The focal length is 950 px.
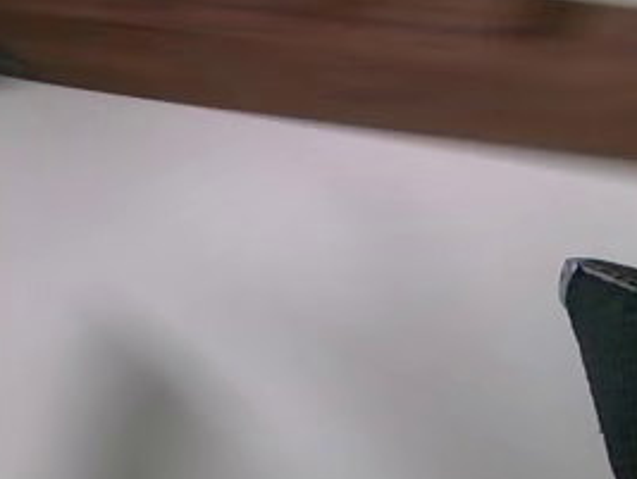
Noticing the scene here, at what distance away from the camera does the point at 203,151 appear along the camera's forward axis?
0.605 feet

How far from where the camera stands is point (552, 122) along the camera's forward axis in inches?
7.05

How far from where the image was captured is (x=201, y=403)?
0.483 feet

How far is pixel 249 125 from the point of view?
7.44 inches

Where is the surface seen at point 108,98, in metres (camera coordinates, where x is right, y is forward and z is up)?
(-0.044, 0.195, 0.030)

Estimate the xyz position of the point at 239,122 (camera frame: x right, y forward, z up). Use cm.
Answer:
(-1.6, 18.9, 2.3)

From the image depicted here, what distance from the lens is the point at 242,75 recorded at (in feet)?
0.615

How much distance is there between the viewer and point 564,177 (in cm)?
17.8

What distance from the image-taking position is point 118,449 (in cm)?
14.2

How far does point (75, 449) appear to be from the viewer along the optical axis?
14.1 centimetres

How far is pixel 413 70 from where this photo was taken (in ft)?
0.596

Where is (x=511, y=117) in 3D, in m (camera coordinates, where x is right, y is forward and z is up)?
(0.035, 0.182, 0.022)
